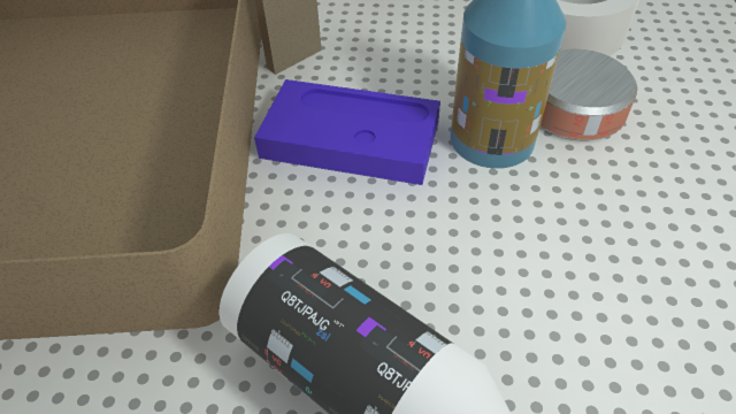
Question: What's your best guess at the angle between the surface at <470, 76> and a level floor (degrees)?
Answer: around 90°

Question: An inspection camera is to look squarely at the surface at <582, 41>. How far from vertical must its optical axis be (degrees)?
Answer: around 90°

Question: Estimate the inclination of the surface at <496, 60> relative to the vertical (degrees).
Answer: around 0°

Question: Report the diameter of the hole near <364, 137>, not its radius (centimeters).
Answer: around 1.7 centimetres

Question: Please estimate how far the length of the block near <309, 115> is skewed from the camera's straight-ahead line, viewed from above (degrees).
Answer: around 75°

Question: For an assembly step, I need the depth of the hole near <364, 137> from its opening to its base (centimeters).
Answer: around 0.3 centimetres

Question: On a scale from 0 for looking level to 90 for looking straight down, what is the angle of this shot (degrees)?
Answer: around 49°

